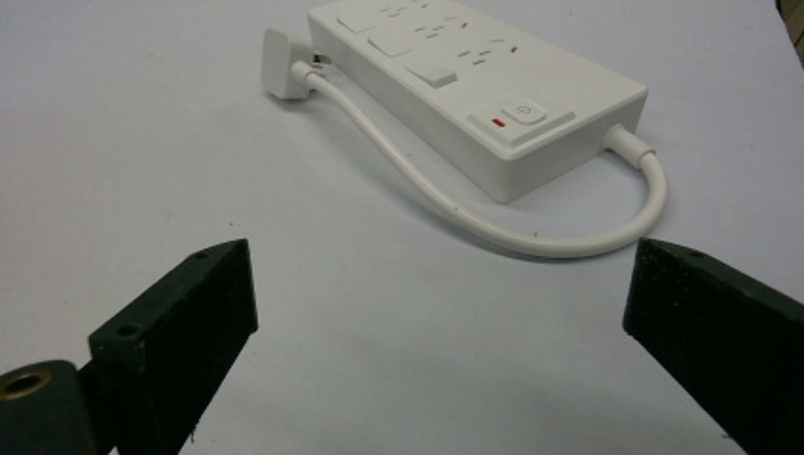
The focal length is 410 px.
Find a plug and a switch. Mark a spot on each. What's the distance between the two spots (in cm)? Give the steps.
Plug: at (285, 48), depth ≈ 23.0 cm
Switch: at (437, 74), depth ≈ 20.6 cm
Gap in the image plane ≈ 8.6 cm
Depth gap = 23.0 - 20.6 = 2.4 cm
Total distance = sqrt(gap in the image plane^2 + depth gap^2) = sqrt(8.6^2 + 2.4^2) = 8.9 cm
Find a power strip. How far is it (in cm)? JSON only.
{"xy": [512, 105], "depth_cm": 18.3}
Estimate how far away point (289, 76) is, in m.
0.233
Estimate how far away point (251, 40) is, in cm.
32.3
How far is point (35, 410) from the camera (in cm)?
4.9
